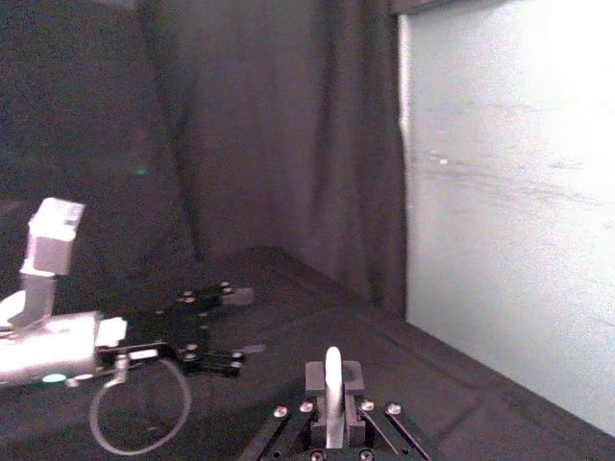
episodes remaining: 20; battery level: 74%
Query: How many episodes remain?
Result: There are 20 episodes remaining.
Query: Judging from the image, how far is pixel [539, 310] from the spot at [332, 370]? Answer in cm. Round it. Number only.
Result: 70
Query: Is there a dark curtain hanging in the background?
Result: Yes, a dark curtain hangs in the background.
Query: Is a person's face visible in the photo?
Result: No, it is not.
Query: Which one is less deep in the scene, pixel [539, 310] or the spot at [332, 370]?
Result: spot at [332, 370]
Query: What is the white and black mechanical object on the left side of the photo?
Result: A robot arm with a gripper.
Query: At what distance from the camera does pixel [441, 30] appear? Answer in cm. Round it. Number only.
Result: 72
